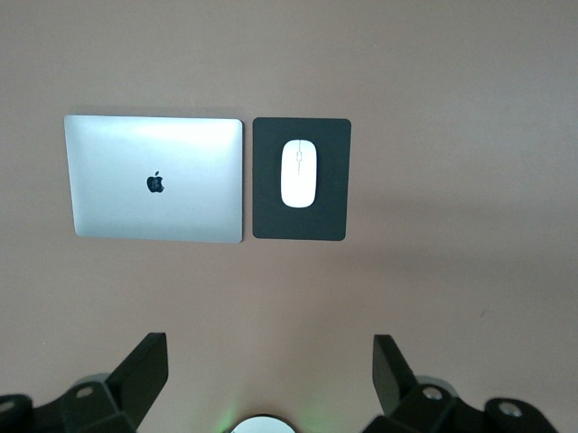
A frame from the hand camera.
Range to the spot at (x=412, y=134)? Somewhere near 580 mm.
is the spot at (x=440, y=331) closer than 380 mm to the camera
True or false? False
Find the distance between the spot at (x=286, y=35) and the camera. Approximately 554 mm.
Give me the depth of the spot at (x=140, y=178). 600 mm from the camera.
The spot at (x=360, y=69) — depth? Its depth is about 561 mm.
